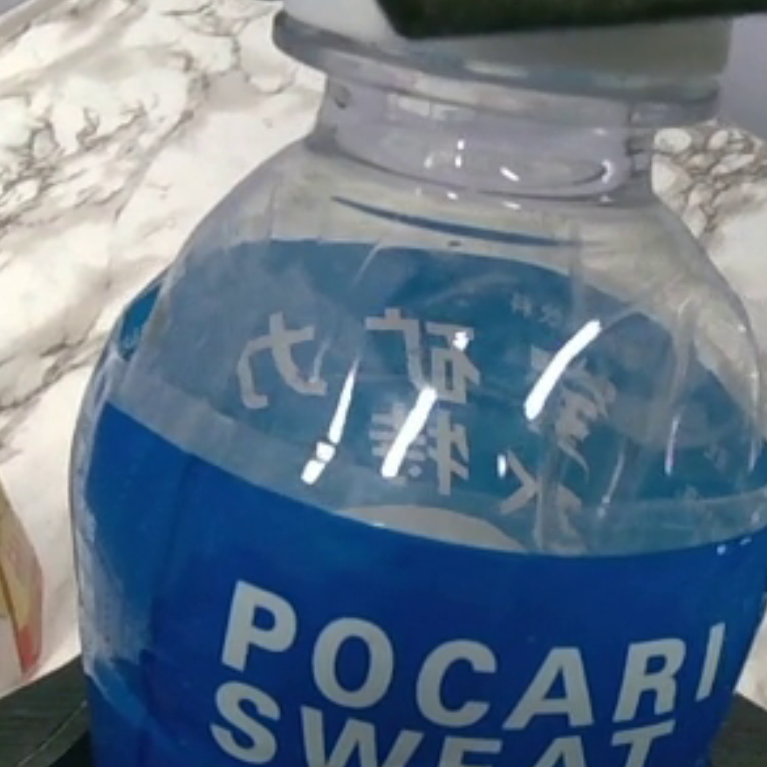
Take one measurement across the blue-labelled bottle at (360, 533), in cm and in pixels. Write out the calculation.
True span ≈ 5.2 cm
Opposite edges: (76, 440), (742, 659)
Span in the image = √((742 − 76)² + (659 − 440)²) = 701 px
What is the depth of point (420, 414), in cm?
6.5
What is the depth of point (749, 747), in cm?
8.7
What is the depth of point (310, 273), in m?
0.070
